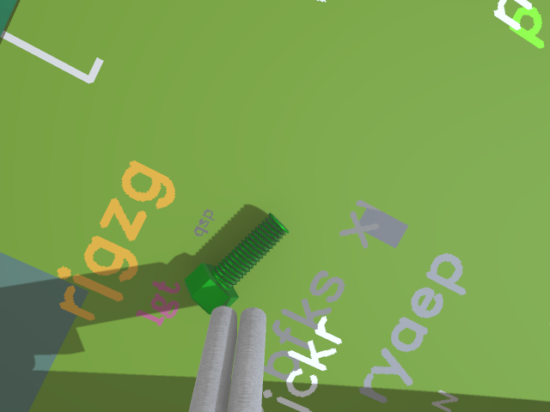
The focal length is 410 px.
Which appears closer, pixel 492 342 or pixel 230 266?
pixel 230 266

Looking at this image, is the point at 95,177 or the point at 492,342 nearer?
the point at 95,177

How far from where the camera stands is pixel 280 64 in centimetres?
14.0

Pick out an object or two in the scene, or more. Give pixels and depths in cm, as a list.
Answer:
- bolt [232, 269]: 13.7 cm

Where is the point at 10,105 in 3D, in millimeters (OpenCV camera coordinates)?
(-86, -33, 133)

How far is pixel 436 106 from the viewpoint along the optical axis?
0.148 m

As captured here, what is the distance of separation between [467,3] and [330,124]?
64 millimetres

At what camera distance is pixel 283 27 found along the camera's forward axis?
138 mm

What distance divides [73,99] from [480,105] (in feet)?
0.466

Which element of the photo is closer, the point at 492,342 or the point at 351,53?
the point at 351,53

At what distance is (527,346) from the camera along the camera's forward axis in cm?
16.6

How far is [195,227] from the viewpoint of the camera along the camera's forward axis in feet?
0.477

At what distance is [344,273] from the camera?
0.154 m

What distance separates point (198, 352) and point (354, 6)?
13.5 cm

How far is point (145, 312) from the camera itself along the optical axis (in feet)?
0.486

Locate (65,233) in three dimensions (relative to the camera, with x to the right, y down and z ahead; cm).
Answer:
(-7.2, 0.9, 14.1)

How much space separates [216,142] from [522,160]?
11.4cm

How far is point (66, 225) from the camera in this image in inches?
5.55
